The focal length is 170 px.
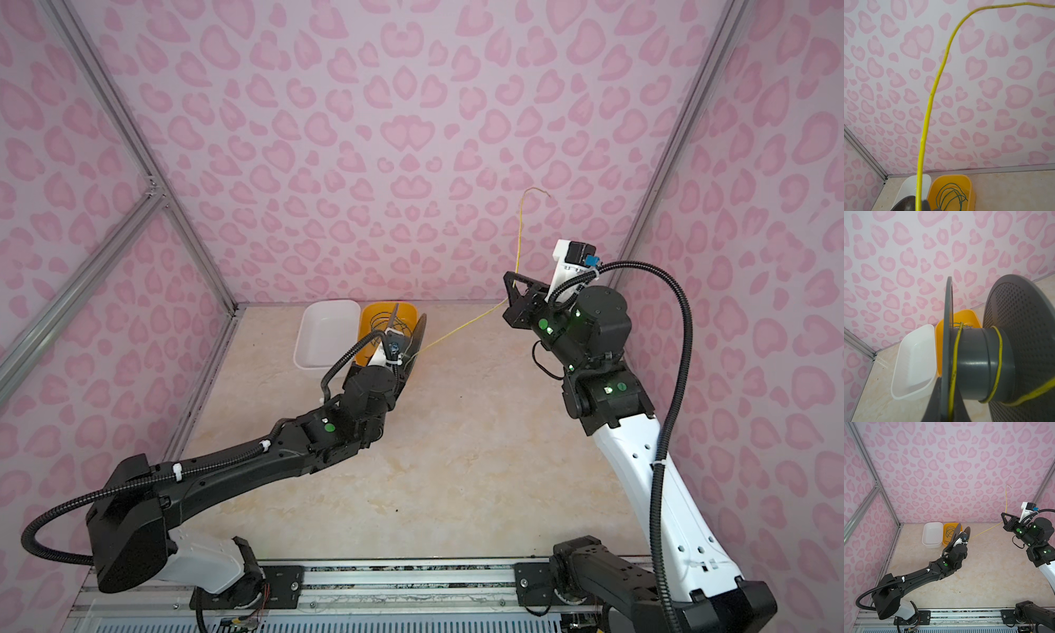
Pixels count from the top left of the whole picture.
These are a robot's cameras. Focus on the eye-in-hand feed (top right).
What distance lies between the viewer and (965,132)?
620 millimetres

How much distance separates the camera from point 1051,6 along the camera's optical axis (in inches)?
15.44

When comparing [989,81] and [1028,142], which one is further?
[1028,142]

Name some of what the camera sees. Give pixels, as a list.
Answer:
- yellow cable [928,110]
- green cable [950,202]

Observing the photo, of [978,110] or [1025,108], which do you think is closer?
[1025,108]

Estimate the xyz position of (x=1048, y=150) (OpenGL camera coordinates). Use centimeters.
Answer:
(30.0, -13.4, -57.9)

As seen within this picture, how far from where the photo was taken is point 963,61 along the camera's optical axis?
492 mm

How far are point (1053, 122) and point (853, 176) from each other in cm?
88.8

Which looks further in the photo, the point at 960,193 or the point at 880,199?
the point at 880,199

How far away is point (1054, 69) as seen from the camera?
17.93 inches

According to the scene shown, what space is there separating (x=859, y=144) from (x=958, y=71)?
679 mm

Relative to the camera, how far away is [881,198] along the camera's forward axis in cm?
77.8

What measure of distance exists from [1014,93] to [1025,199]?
291 millimetres

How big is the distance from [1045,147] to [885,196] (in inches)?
28.32

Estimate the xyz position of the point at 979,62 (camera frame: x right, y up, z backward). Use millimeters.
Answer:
(75, 108, -485)

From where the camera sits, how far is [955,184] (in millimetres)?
627

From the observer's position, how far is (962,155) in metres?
0.69

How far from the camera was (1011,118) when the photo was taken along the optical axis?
0.55m
